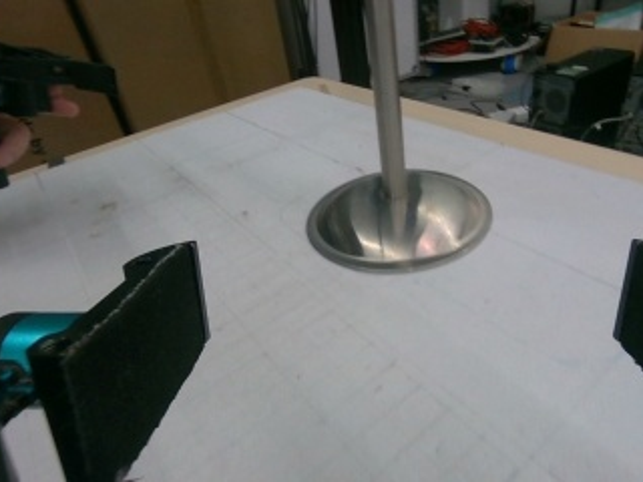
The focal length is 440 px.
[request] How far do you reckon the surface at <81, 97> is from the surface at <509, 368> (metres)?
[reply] 2.02
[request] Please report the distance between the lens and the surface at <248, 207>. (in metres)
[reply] 0.40
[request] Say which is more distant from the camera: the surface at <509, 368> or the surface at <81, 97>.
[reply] surface at <81, 97>
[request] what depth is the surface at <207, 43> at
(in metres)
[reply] 1.93
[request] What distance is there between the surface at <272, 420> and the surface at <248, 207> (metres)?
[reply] 0.23
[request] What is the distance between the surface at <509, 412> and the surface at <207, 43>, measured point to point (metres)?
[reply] 2.06
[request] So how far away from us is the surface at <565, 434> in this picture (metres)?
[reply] 0.18
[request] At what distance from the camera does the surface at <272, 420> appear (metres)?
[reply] 0.22
